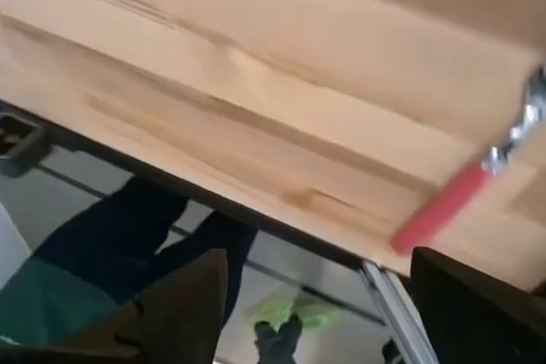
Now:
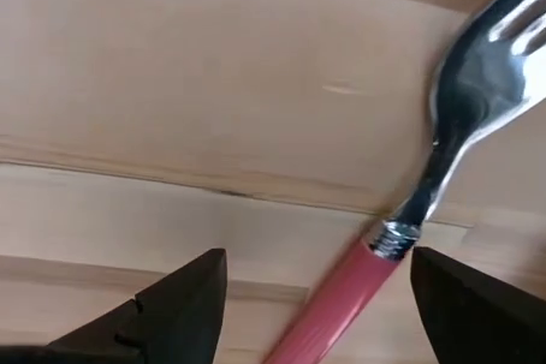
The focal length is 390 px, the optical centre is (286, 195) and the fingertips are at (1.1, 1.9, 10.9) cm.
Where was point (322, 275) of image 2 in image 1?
[449, 179]
